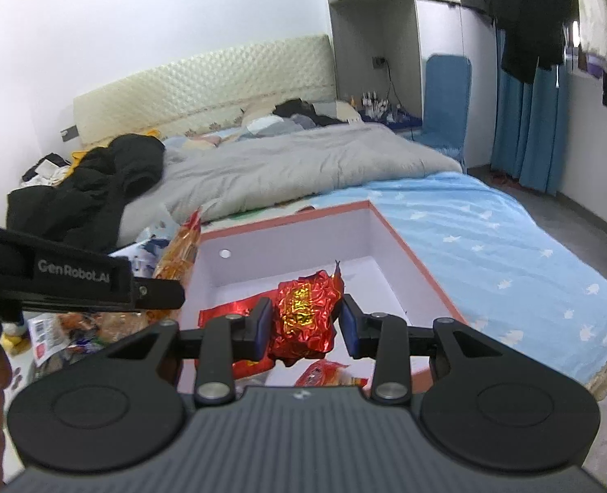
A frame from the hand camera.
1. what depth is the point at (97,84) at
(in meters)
1.489m
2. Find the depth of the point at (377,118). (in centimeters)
177.9cm
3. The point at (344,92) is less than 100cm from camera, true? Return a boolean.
false
